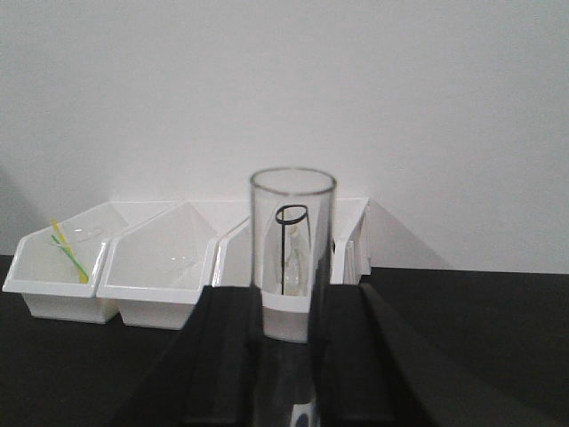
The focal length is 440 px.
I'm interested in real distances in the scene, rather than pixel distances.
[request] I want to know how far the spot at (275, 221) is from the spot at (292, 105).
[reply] 56.0 cm.
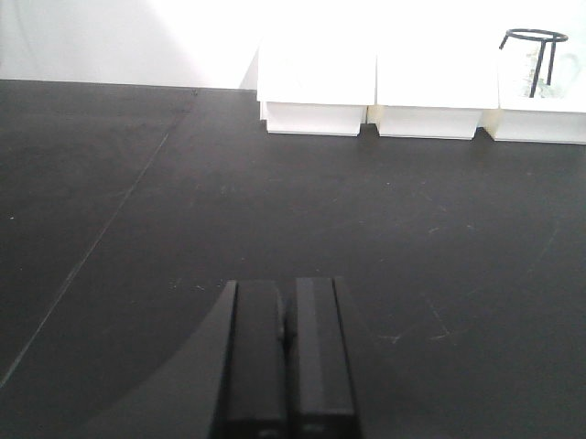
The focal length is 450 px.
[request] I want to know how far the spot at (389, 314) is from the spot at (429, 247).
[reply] 10.0 cm.
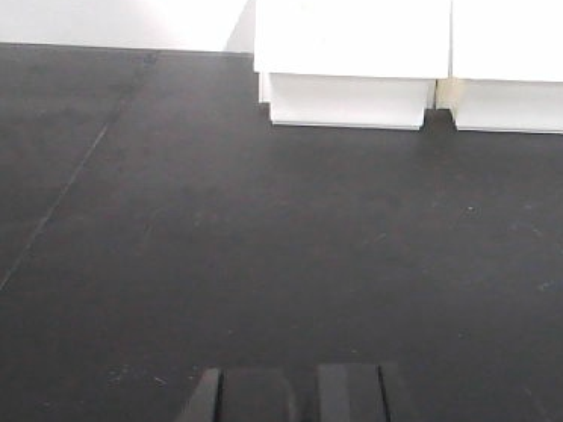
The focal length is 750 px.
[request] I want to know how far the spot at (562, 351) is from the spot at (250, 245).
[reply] 18.8 cm.
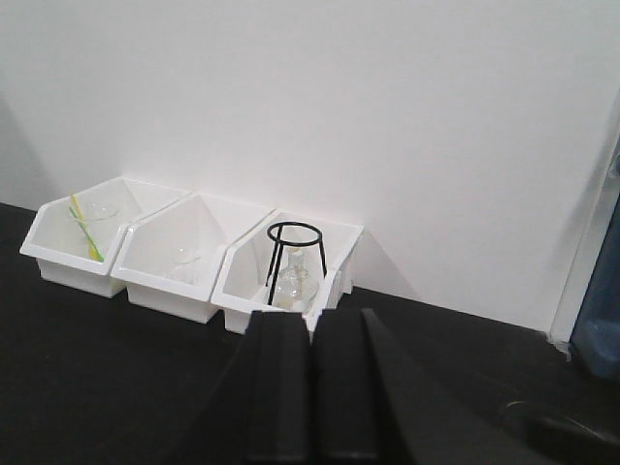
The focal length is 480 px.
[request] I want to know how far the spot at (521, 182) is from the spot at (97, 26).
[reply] 73.8 cm.
